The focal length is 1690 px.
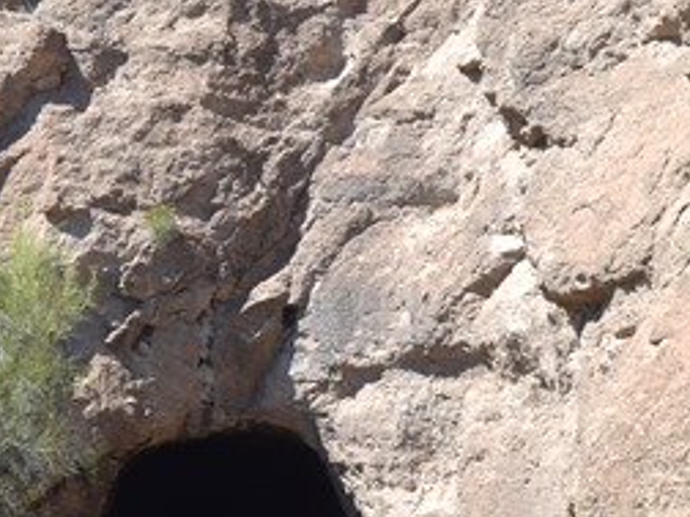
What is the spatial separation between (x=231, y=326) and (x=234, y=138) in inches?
103

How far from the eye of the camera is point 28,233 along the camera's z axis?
20781 mm

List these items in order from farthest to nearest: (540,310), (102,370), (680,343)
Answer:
(102,370)
(540,310)
(680,343)

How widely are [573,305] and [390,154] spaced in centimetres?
551

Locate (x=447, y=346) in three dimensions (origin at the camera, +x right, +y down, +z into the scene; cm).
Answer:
(115, 99, 1921)

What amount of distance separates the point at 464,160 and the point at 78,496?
630cm

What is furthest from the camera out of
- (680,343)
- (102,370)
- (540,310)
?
(102,370)

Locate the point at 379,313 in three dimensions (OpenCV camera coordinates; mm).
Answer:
(402, 656, 20252)

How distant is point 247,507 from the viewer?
30679mm

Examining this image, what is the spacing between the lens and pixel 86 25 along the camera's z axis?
23.2m

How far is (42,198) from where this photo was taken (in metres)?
21.6

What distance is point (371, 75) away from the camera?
2216 cm

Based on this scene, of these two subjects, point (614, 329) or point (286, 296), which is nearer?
point (614, 329)

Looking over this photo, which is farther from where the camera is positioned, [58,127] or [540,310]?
[58,127]

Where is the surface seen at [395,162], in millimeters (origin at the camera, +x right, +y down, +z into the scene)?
(618, -1183, 21111)

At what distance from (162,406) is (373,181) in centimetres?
383

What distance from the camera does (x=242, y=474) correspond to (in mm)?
28772

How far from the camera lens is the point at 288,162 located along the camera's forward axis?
21993mm

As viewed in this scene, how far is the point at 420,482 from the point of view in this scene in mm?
19107

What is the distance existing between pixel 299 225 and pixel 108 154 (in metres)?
2.68

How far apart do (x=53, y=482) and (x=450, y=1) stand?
786 cm

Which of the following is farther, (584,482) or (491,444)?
(491,444)

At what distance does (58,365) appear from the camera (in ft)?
65.9
